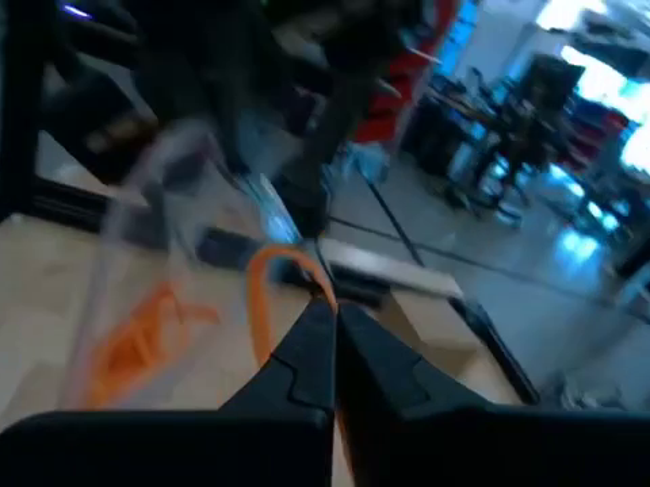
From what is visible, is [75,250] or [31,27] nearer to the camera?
[31,27]

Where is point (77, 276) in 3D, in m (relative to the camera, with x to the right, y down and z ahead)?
(-0.285, 0.038, 0.480)

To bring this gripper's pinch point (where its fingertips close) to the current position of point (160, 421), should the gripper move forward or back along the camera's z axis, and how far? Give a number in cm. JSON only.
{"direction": "back", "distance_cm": 7.5}

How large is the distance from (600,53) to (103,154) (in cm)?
575.2

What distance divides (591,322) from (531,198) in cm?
201.1

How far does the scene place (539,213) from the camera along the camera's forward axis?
499.2 cm

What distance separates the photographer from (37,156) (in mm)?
512

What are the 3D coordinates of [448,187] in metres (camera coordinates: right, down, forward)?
(1.293, -0.593, 4.762)

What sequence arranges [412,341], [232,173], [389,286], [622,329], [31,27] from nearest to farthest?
[232,173]
[31,27]
[412,341]
[389,286]
[622,329]

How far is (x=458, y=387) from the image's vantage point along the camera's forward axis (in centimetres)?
6.6

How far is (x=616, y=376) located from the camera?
8.914 feet

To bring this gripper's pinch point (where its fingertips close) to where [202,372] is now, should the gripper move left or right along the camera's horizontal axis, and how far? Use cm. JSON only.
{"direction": "left", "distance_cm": 12.7}

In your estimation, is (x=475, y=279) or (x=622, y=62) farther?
(x=622, y=62)

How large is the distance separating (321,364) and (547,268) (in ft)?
14.45

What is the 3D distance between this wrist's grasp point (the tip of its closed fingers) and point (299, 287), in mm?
547

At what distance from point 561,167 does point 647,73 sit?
1.19 meters

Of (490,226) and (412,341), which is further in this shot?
(490,226)

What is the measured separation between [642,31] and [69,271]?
5812 millimetres

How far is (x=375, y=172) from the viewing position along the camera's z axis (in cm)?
429.0

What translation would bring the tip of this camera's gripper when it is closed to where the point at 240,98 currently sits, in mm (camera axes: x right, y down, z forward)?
(-39, -84, 84)

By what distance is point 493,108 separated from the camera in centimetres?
457.3

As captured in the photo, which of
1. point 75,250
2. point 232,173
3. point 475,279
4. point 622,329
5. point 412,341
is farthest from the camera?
point 622,329

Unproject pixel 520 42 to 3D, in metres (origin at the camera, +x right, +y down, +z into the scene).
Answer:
(1.964, -2.035, 4.594)

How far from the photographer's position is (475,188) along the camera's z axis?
15.641 ft

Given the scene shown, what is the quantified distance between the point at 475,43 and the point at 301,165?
4777 millimetres

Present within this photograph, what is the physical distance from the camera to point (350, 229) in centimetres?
307.2

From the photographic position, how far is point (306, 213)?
580mm
